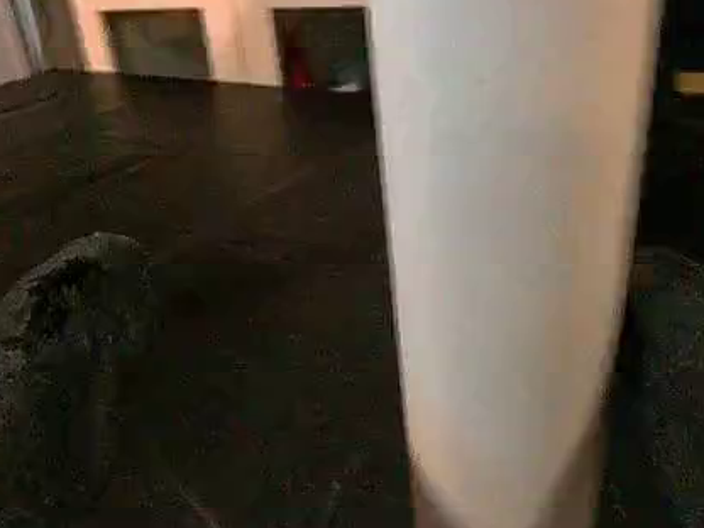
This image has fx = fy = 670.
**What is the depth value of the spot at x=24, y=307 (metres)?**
0.075

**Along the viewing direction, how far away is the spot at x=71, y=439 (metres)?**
0.075

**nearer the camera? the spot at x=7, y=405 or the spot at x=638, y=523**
spot at x=7, y=405

